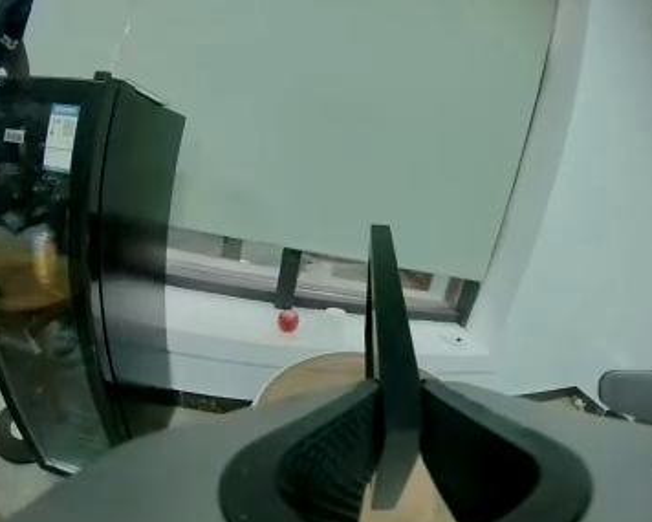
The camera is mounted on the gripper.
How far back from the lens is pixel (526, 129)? 93.2 centimeters from the camera.
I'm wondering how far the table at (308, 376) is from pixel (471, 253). 84.1 centimeters
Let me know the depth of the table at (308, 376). 81.1 centimeters from the camera.
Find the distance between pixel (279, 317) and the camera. The camera is 103.1 centimeters from pixel (279, 317).
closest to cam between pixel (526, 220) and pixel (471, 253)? It's pixel (526, 220).
